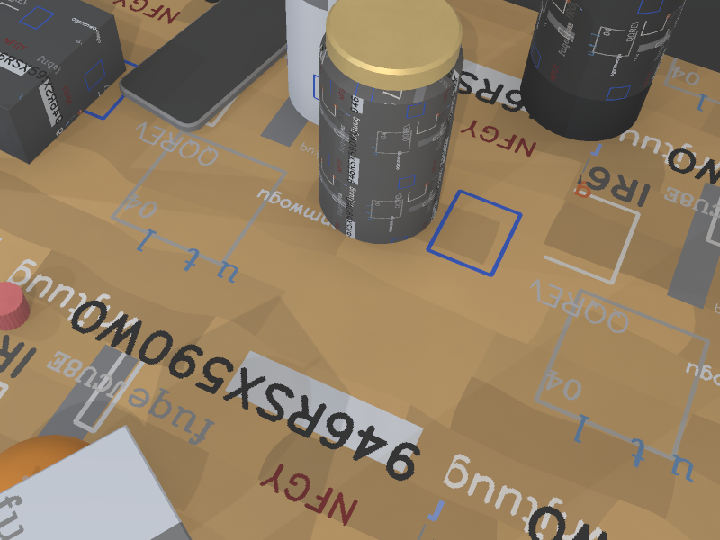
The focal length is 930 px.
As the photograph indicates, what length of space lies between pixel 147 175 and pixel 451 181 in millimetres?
204

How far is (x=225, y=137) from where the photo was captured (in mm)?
641

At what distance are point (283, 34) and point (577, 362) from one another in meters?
0.327

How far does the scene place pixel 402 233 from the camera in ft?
1.910

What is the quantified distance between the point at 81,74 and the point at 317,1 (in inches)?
7.09

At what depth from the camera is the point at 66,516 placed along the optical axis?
0.281 m

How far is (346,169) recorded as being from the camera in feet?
1.767

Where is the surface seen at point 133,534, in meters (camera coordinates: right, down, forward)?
(-0.068, 0.079, 0.278)

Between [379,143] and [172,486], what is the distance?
217 millimetres

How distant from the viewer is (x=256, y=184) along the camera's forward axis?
2.027 ft

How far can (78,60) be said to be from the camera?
618 mm

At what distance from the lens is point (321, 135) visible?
545 millimetres

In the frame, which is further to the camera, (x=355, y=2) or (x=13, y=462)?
(x=355, y=2)

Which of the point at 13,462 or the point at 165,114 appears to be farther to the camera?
the point at 165,114

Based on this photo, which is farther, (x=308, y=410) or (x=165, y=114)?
(x=165, y=114)

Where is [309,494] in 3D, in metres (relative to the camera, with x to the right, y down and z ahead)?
(-0.027, 0.121, 0.498)

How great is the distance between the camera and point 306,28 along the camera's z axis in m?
0.578

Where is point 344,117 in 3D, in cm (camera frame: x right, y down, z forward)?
(-0.9, -8.3, 50.6)

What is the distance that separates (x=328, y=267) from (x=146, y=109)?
0.184 m

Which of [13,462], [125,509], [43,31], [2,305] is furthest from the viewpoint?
[43,31]

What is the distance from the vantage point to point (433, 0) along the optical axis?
503 mm

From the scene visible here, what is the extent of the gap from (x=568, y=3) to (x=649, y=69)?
3.04 inches

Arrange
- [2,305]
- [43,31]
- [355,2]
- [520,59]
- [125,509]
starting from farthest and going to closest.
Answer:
1. [520,59]
2. [43,31]
3. [2,305]
4. [355,2]
5. [125,509]
